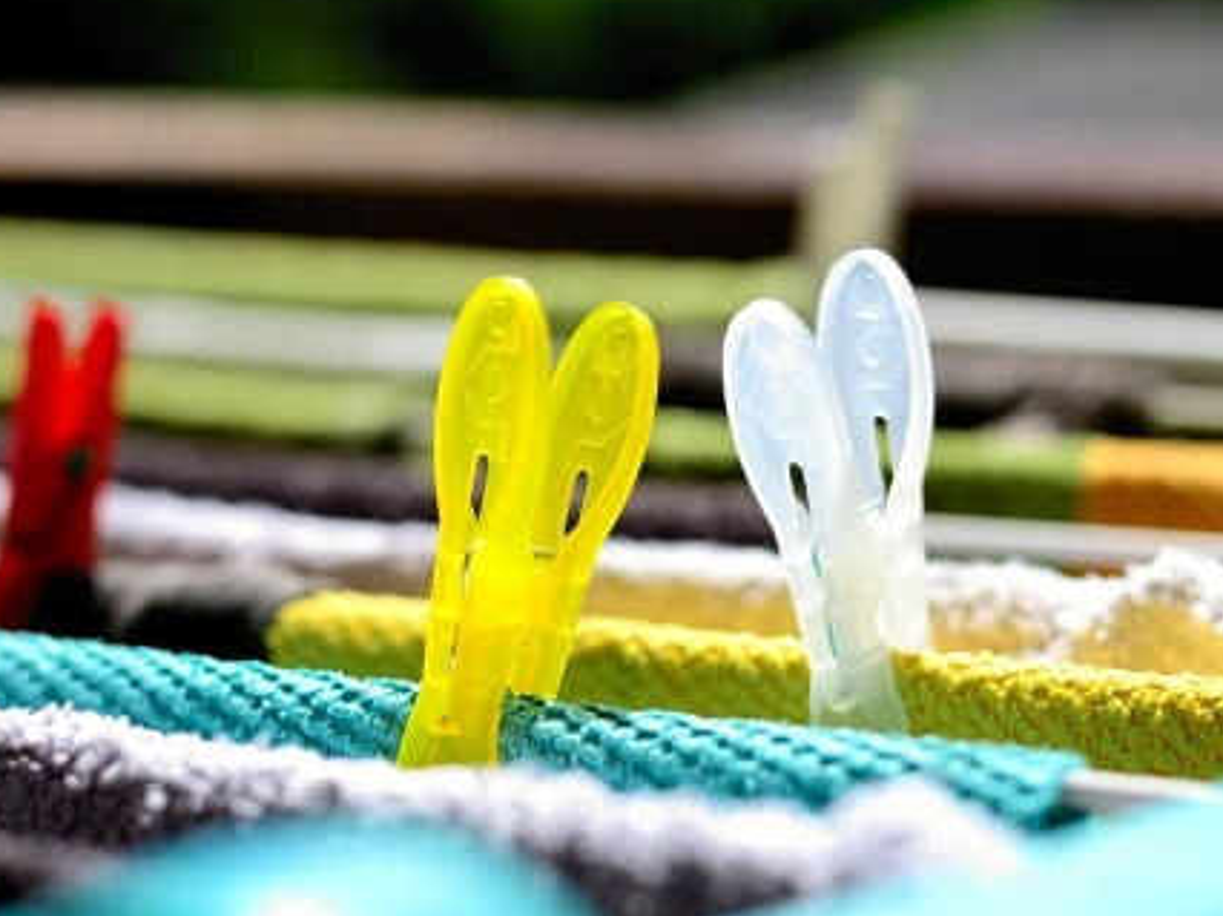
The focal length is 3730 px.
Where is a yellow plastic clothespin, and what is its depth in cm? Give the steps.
Location: (523, 503)
Endpoints: (455, 762), (598, 308)
Apparent size = sqrt((598 - 455)^2 + (762 - 308)^2) = 476 px
Real size: about 7.6 cm
Distance from the camera = focal length * real size / apparent size = 3730 * 7.6 / 476 = 59.6 cm
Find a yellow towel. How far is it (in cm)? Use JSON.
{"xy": [922, 679], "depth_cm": 61.5}
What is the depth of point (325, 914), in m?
0.417
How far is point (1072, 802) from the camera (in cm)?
54.0
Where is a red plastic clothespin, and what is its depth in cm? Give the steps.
Location: (55, 460)
Endpoints: (18, 627), (99, 302)
Apparent size = sqrt((99 - 18)^2 + (627 - 302)^2) = 335 px
Real size: about 6.5 cm
Distance from the camera = focal length * real size / apparent size = 3730 * 6.5 / 335 = 72.4 cm
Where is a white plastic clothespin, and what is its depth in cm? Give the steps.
Location: (839, 475)
Endpoints: (828, 274), (868, 727)
Apparent size = sqrt((868 - 828)^2 + (727 - 274)^2) = 455 px
Real size: about 7.5 cm
Distance from the camera = focal length * real size / apparent size = 3730 * 7.5 / 455 = 61.5 cm
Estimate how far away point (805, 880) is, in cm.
48.0
